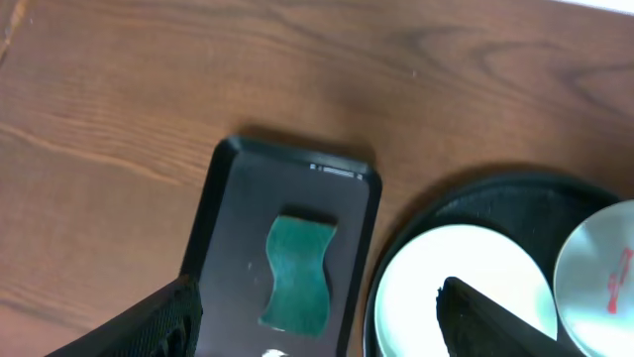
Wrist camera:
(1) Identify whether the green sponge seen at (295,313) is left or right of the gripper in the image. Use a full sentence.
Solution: To reach the green sponge, the hand has to go left.
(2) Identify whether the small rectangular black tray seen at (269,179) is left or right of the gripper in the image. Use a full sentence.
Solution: To reach the small rectangular black tray seen at (269,179), the hand has to go left.
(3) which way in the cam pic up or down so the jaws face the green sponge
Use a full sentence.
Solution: In the gripper's camera frame, the direction toward the green sponge is down.
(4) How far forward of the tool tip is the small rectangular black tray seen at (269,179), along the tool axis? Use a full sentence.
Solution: In the pointing direction, the distance still to close between the jaws and the small rectangular black tray seen at (269,179) is 27.7 cm.
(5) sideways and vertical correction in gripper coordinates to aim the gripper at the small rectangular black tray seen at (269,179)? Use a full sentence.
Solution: Aligning the claw with the small rectangular black tray seen at (269,179) in gripper coordinates takes 5.9 cm left and 10.0 cm down.
